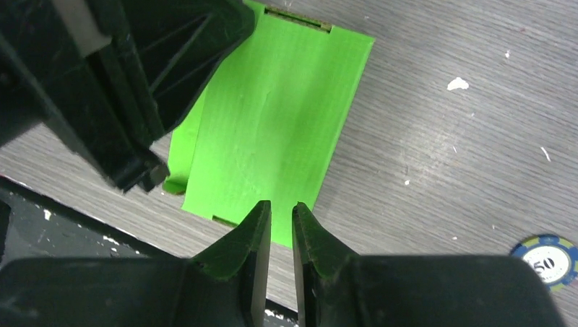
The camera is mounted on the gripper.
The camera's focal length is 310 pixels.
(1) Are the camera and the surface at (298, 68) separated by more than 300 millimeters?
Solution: no
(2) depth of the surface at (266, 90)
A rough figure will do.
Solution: 167 millimeters
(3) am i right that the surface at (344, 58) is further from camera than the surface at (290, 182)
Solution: no
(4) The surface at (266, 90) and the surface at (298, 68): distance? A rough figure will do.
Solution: 20 millimeters
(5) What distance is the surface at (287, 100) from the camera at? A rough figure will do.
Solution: 166 millimeters
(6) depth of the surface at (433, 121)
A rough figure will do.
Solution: 183 millimeters
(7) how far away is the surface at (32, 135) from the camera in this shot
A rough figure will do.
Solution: 232 millimeters
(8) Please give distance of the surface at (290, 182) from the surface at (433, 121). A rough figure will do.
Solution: 90 millimeters
